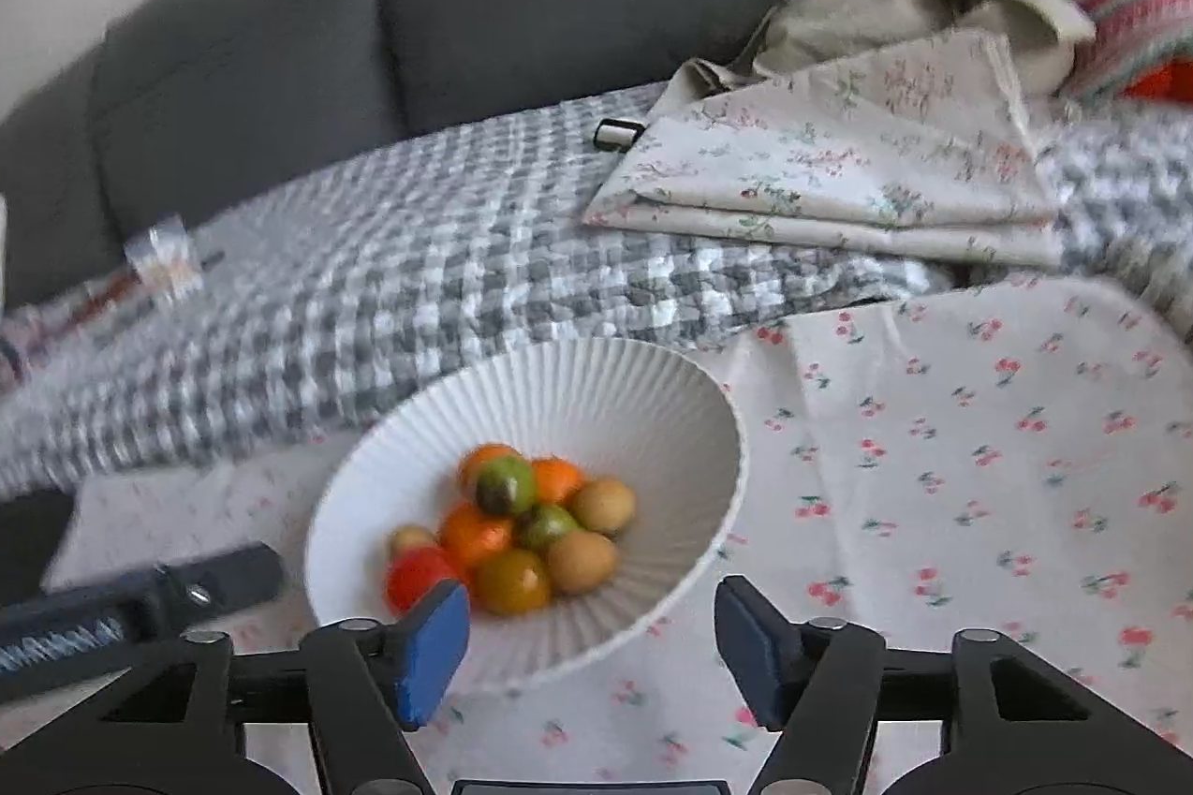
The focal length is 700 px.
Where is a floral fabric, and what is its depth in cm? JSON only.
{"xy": [896, 151], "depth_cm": 42.8}
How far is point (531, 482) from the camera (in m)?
0.29
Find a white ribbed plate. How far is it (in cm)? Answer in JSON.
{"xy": [625, 408], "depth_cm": 35.4}
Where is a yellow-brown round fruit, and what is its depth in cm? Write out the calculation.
Location: (583, 561)
Opposite edges: (551, 576), (614, 544)
Span in the image = √((614 - 551)² + (576 - 544)²) = 71 px
True span ≈ 2.9 cm
Depth = focal length · true span / span in the image = 700 · 2.9 / 71 = 28.6 cm
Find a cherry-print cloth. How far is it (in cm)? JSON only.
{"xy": [1021, 459], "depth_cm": 27.1}
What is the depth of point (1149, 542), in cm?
21.1
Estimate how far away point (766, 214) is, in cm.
40.6
